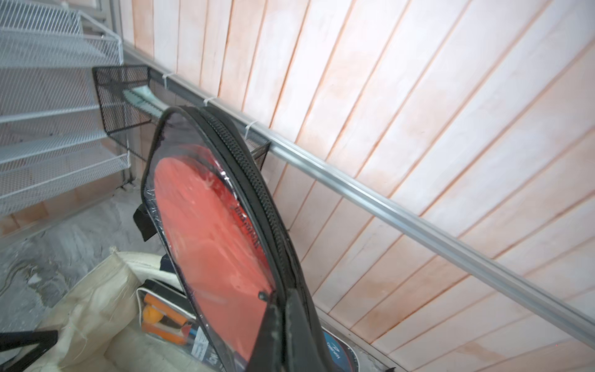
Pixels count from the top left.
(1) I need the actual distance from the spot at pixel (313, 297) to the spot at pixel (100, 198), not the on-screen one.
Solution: ~67.5 centimeters
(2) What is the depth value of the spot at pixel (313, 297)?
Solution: ~58.2 centimeters
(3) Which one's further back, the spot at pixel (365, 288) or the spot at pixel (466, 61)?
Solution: the spot at pixel (365, 288)
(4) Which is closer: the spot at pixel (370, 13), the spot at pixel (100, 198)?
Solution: the spot at pixel (370, 13)
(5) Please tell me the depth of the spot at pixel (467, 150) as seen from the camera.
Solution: ~32.4 centimeters
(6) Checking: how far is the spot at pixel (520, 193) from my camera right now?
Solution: ~31.7 centimeters
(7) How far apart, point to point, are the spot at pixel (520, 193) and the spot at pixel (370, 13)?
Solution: ~33.9 centimeters
